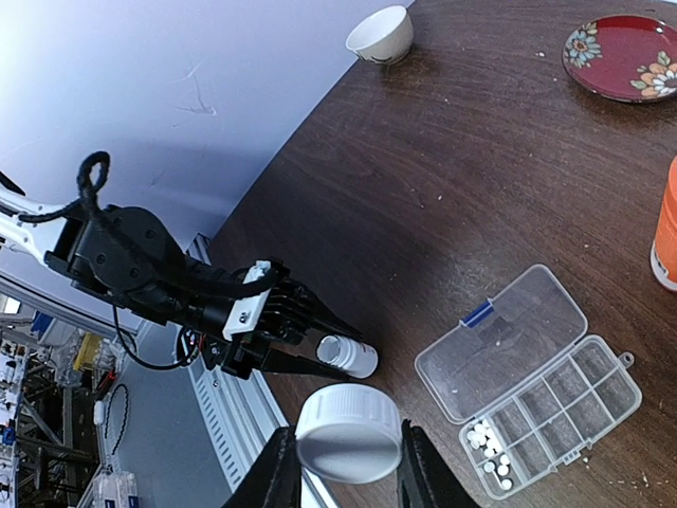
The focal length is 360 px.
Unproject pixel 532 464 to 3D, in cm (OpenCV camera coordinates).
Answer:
(13.4, 15.1, 19.9)

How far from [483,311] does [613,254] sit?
0.119 metres

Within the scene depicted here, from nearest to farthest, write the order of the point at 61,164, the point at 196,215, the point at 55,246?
the point at 55,246 < the point at 61,164 < the point at 196,215

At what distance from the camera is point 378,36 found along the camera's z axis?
53.3 centimetres

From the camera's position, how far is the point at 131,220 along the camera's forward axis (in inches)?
8.00

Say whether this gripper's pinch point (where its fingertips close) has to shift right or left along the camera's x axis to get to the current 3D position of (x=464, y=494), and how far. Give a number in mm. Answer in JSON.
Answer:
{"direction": "right", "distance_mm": 23}

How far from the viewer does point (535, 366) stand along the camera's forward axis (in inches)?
9.33

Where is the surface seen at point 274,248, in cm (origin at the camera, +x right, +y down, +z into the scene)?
(-9.9, -0.5, 50.7)

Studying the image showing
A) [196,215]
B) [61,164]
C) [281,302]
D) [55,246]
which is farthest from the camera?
[196,215]

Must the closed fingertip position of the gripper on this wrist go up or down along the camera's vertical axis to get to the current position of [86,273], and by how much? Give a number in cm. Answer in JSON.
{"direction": "up", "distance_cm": 3.6}

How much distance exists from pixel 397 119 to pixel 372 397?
1.454ft

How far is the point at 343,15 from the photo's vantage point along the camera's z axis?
0.614 meters

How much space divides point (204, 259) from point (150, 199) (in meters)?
0.159

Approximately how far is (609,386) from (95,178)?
2.446ft

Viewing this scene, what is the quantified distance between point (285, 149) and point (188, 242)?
0.280 meters

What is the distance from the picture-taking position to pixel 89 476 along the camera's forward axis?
2228mm

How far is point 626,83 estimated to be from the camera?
0.260 metres

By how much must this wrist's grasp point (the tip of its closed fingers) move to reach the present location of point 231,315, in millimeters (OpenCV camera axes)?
(-84, -8, 158)

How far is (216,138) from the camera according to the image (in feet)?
2.035

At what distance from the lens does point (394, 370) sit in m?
0.312

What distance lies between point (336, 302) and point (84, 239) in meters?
0.264

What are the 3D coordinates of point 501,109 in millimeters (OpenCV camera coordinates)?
(180, -161, 360)

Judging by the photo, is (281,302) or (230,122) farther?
(230,122)

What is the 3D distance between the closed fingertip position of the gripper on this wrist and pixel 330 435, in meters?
0.016

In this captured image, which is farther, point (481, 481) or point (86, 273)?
point (86, 273)

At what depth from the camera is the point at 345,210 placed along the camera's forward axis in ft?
1.468

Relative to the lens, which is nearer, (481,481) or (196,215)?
(481,481)
